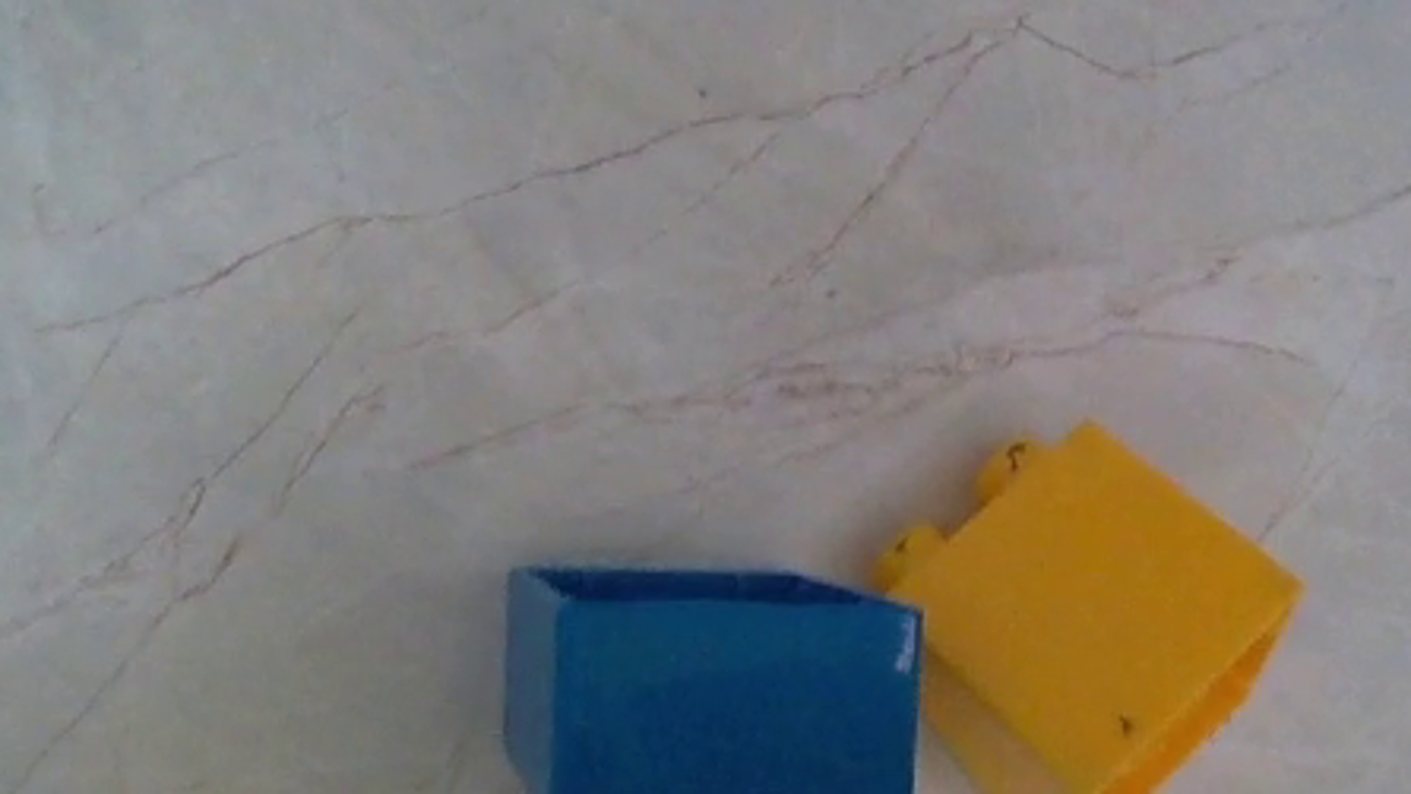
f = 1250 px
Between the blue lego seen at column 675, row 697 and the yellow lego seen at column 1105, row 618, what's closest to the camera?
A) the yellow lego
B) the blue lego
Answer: B
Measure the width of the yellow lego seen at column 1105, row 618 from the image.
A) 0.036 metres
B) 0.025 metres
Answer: A
